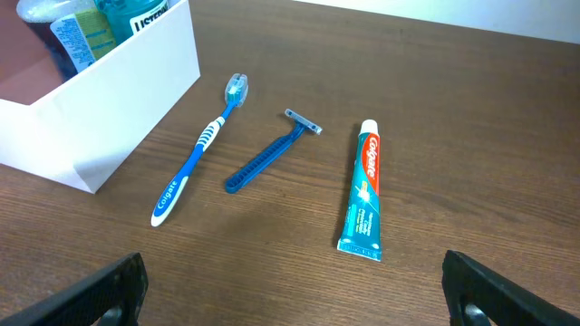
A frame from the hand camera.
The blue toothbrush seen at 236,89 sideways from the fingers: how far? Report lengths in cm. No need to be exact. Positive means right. -6
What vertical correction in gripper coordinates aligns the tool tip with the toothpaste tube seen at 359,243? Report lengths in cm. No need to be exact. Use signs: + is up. -8
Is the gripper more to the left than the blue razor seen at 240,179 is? no
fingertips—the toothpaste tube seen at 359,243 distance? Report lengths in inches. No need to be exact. 6
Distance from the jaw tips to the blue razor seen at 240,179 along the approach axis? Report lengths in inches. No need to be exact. 6
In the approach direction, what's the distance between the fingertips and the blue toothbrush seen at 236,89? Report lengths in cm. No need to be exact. 26
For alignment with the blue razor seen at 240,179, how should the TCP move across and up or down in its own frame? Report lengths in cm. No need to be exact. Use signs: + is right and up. -4, -5
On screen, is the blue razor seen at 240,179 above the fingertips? yes
